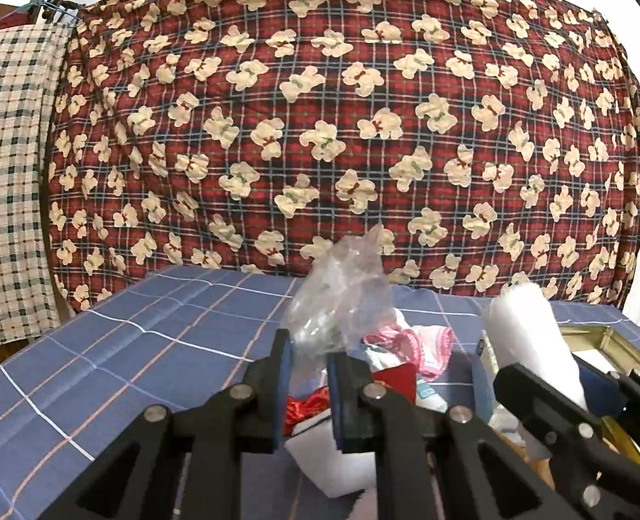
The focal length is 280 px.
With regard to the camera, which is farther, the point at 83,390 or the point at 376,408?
the point at 83,390

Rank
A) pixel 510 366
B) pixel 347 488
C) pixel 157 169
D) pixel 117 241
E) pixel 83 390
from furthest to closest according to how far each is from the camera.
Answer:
pixel 117 241, pixel 157 169, pixel 83 390, pixel 347 488, pixel 510 366

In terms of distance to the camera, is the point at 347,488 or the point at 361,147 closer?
the point at 347,488

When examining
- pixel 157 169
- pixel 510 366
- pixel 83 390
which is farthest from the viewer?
pixel 157 169

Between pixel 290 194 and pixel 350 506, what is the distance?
0.449 meters

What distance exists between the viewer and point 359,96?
414mm

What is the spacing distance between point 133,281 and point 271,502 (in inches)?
25.23

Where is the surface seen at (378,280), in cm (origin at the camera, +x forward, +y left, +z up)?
(11.2, -2.4, -0.8)

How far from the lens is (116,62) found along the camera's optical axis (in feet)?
1.367

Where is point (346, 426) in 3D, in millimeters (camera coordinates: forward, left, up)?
(68, -8, -46)

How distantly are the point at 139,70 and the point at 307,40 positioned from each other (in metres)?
0.380

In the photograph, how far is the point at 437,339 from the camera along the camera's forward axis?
263mm

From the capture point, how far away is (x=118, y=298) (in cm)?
36.5

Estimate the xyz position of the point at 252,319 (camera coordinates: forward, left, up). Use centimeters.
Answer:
(36.6, 9.1, -8.1)

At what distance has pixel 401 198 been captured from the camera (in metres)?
0.463

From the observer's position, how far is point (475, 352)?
0.266 metres

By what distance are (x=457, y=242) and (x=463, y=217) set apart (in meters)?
0.048

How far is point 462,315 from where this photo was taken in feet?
1.377

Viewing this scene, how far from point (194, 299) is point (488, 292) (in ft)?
1.844

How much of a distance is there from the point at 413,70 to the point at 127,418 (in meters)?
0.617

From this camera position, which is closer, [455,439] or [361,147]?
[455,439]

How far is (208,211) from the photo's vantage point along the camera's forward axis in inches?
20.00

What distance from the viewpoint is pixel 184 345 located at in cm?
28.6
